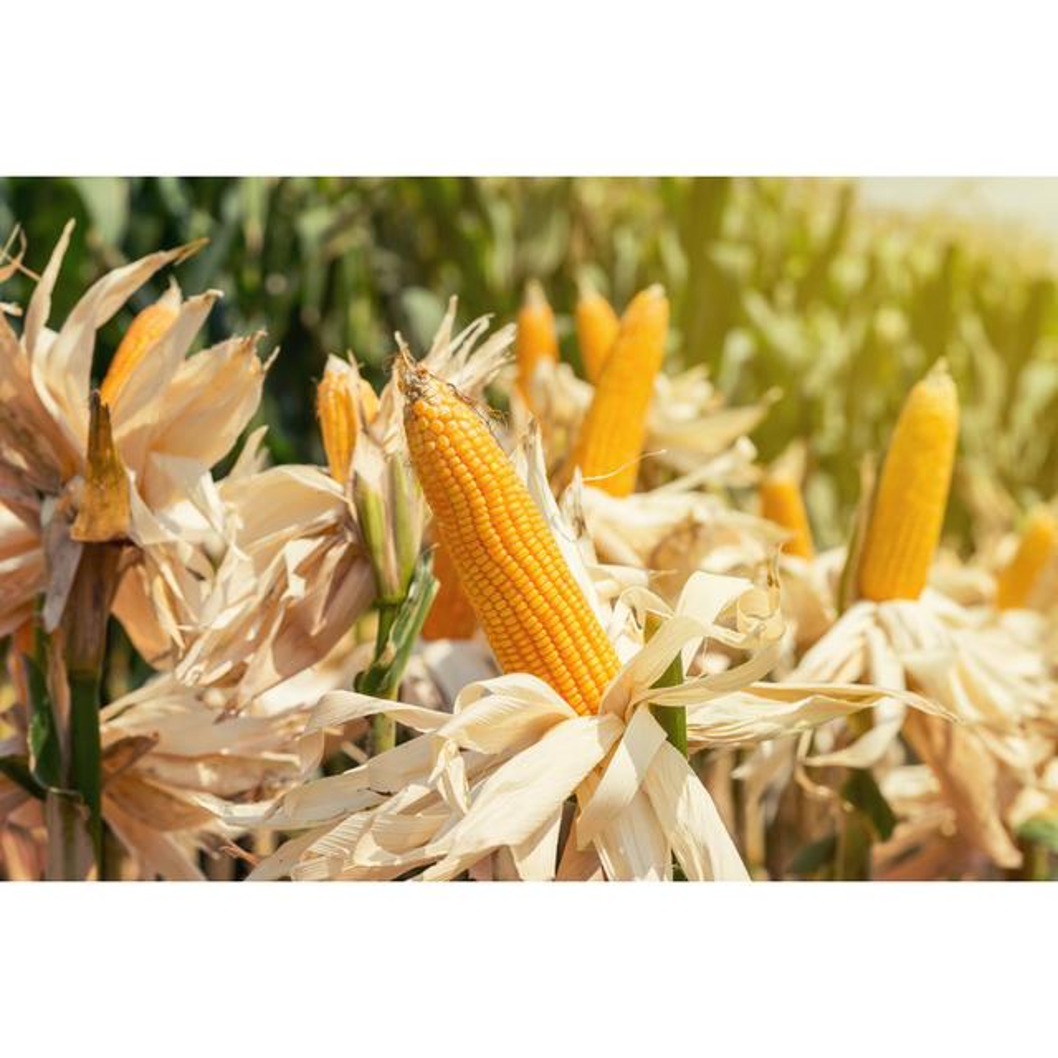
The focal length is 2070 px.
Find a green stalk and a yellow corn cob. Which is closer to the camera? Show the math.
Green stalk: pixel (86, 676), depth ~ 109.2 cm
Yellow corn cob: pixel (503, 546), depth ~ 89.9 cm
Depths: 89.9 < 109.2
Answer: yellow corn cob
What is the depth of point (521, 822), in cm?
89.1
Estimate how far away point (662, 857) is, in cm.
91.2
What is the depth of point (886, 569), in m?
1.262
